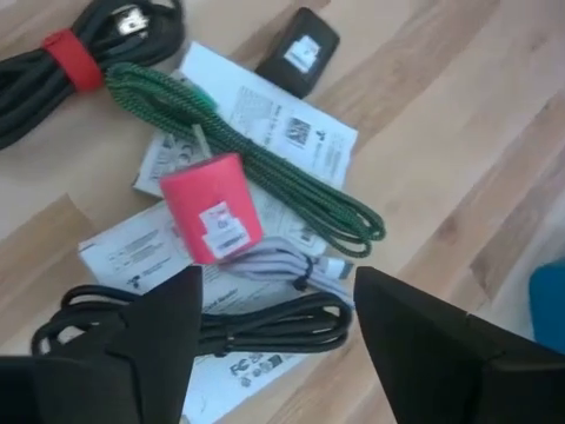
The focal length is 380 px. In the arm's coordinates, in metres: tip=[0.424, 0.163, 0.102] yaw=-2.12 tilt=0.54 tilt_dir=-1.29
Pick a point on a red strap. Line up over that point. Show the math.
Red strap: at (62, 45)
Where the gripper would land: (223, 263)
Offset right in the picture ≈ -0.064 m
Offset up in the picture ≈ 0.095 m
Picture right, in the arm's axes = (cos(yaw), sin(yaw)) = (cos(-2.12), sin(-2.12)) = (-0.522, -0.853)
Picture up, in the arm's axes = (-sin(yaw), cos(yaw)) = (0.853, -0.522)
Move = offset right × picture right + offset up × picture up = -0.064 × (-0.522, -0.853) + 0.095 × (0.853, -0.522) = (0.114, 0.005) m
Target = tip + move = (0.424, 0.163) + (0.114, 0.005) = (0.538, 0.168) m
Length of the move = √(0.114² + 0.005²) = 0.114 m
Already lined up (within 0.02 m)? 0.114 ≥ 0.02, so no
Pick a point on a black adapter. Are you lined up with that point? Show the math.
Black adapter: at (301, 52)
Where the gripper would land: (223, 263)
Offset right in the picture ≈ 0.053 m
Offset up in the picture ≈ 0.110 m
Picture right, in the arm's axes = (cos(yaw), sin(yaw)) = (cos(-2.12), sin(-2.12)) = (-0.522, -0.853)
Picture up, in the arm's axes = (-sin(yaw), cos(yaw)) = (0.853, -0.522)
Move = offset right × picture right + offset up × picture up = 0.053 × (-0.522, -0.853) + 0.110 × (0.853, -0.522) = (0.066, -0.103) m
Target = tip + move = (0.424, 0.163) + (0.066, -0.103) = (0.490, 0.060) m
Length of the move = √(0.066² + (-0.103)²) = 0.122 m
Lined up (within 0.02 m)? 0.122 ≥ 0.02, so no
